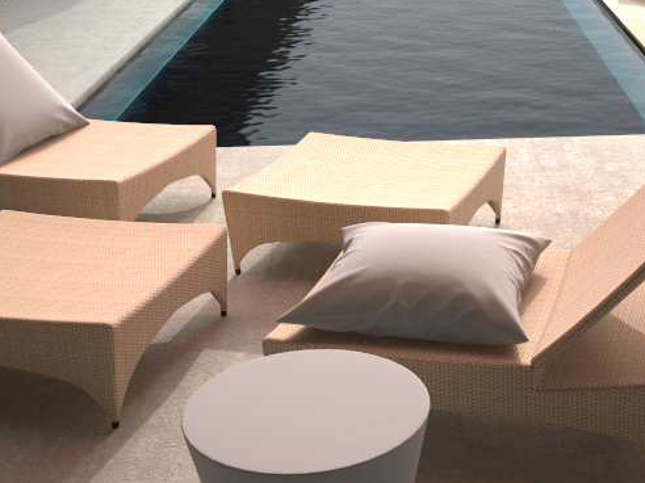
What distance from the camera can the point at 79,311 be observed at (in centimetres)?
302

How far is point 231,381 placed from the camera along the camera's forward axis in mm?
2381

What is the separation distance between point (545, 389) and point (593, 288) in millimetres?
277

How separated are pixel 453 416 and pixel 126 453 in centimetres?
81

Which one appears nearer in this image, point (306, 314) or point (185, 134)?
point (306, 314)

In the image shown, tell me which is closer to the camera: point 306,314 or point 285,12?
point 306,314

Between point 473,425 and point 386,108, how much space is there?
4254 millimetres

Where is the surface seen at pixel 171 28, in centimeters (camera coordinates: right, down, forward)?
(-125, -178, 971)

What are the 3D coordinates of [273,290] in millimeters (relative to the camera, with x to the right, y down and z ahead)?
(-153, 156, 3767)

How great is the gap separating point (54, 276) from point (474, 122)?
373 centimetres

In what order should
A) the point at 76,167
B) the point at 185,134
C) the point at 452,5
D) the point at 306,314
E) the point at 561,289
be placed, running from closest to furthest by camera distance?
1. the point at 306,314
2. the point at 561,289
3. the point at 76,167
4. the point at 185,134
5. the point at 452,5

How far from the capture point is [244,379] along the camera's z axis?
2.38 metres

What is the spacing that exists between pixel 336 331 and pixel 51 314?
2.48 feet

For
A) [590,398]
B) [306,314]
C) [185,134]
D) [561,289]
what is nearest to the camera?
[590,398]

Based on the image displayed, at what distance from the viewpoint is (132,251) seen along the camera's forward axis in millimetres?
3414

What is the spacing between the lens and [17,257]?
3431 millimetres

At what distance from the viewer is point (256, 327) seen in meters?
3.52

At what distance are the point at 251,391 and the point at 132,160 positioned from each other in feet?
6.78

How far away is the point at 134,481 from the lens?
110 inches

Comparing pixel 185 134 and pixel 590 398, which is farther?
pixel 185 134

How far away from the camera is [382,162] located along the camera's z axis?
4079mm

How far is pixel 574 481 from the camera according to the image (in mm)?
2651

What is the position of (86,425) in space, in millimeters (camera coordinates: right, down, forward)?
(-596, 466, 3053)
